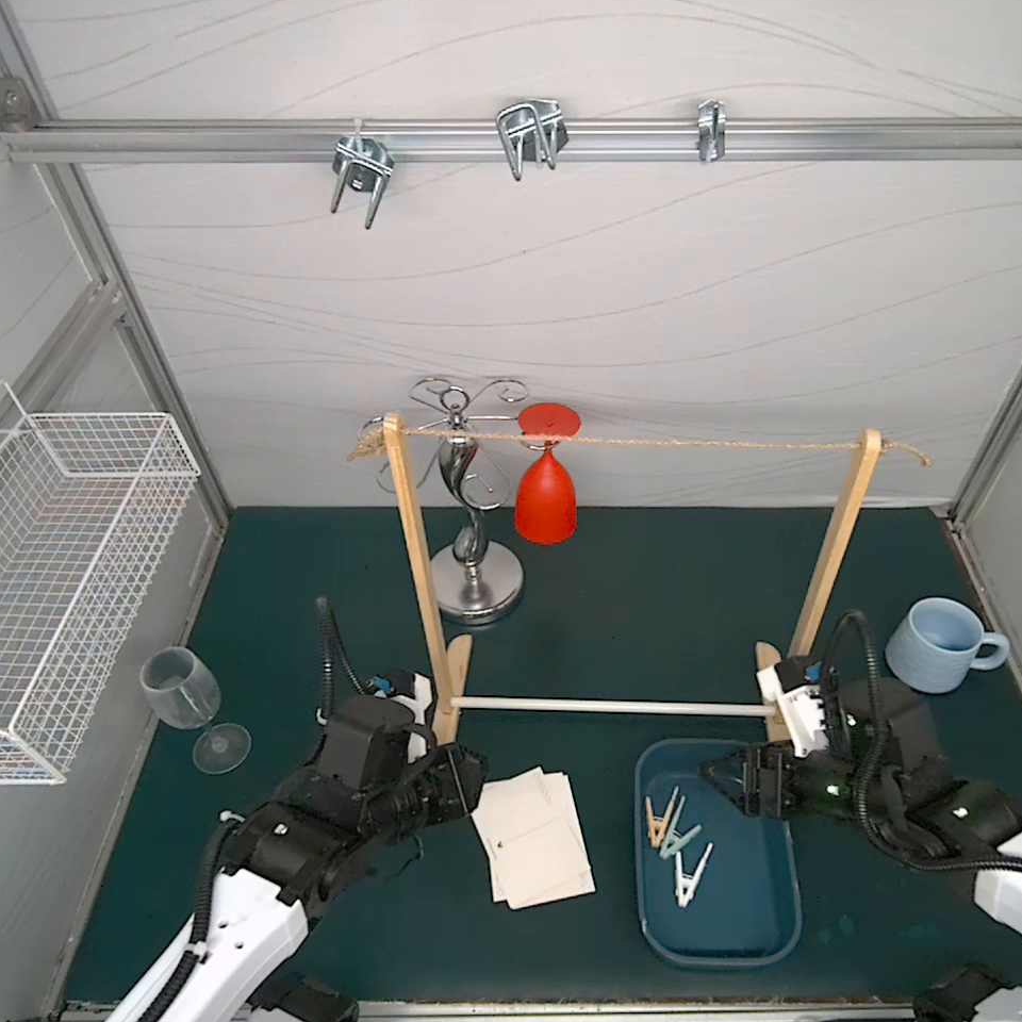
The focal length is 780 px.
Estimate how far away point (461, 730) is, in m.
0.990
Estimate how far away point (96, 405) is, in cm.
95.6
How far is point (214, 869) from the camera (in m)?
0.527
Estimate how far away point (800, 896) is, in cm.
79.5
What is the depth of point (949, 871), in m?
0.580
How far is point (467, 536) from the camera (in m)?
1.066
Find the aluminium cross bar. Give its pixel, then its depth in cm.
(526, 131), 78.5 cm
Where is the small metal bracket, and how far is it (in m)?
(710, 137), 0.800 m
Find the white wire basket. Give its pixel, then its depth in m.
(28, 560), 0.751 m
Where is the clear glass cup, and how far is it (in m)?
(183, 693), 0.882 m
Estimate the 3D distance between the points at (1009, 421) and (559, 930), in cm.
93.3
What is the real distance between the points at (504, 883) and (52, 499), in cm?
62.4
